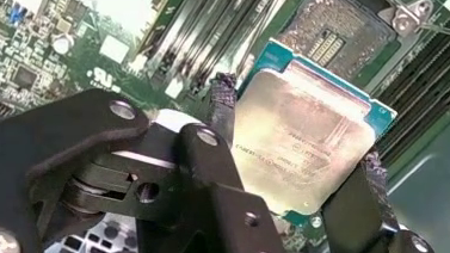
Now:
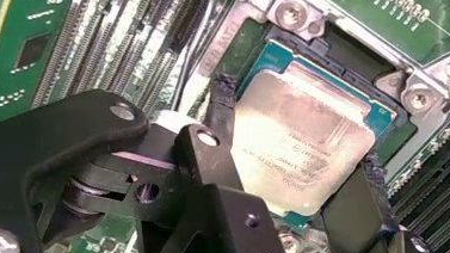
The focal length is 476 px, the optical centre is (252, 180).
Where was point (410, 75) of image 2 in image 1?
[398, 9]
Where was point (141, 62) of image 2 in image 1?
out of view
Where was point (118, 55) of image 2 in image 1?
out of view
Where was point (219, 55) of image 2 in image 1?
out of view
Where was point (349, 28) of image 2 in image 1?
out of view
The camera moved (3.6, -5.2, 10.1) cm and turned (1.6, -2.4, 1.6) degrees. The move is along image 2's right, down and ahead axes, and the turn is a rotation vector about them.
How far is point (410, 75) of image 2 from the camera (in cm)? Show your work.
In image 1: (398, 9)
Lens distortion: small
Without the rotation = (398, 9) rotated by (-1.6, 2.4, -1.6) degrees = (414, 17)
Shift in y = 17 − 75 = -58 px
Pixels from centre = 17 − 180 = -163 px
Depth = (focal length × move down − pixels from centre × move ahead) ÷ shift = (476 × (-5.2) − (-163) × 10.1) ÷ (-58) = (-2475.2 − (-1646.3)) ÷ (-58) = -828.9 ÷ (-58) = 14.3 cm
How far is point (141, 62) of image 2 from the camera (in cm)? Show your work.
In image 1: out of view, so can't triangulate
Depth by eye ≈ 14.3 cm
